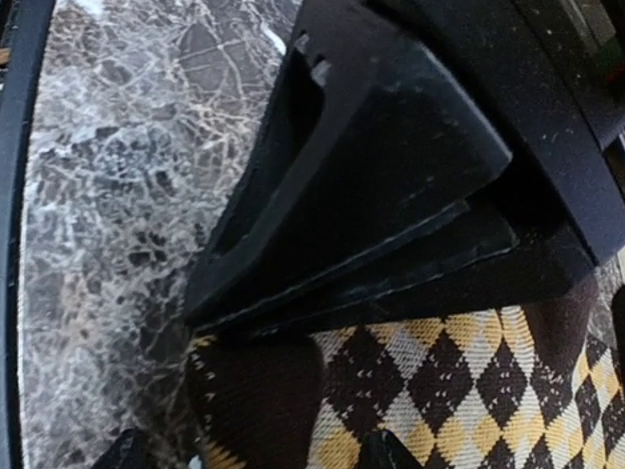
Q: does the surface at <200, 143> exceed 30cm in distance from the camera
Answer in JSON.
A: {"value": false}
